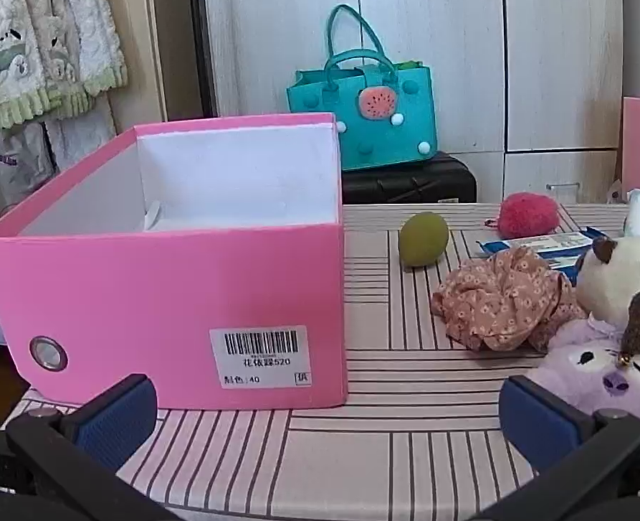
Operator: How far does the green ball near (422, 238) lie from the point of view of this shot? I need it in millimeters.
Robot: 433 mm
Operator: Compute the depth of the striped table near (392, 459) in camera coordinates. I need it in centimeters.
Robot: 25.6 cm
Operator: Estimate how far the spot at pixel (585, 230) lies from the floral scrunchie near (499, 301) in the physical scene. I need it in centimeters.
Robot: 23.2 cm
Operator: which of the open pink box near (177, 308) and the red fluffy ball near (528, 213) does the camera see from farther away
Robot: the red fluffy ball
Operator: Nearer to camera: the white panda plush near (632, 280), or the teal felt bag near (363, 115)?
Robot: the white panda plush
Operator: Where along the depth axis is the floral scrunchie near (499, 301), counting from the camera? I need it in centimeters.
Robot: 32.3 cm
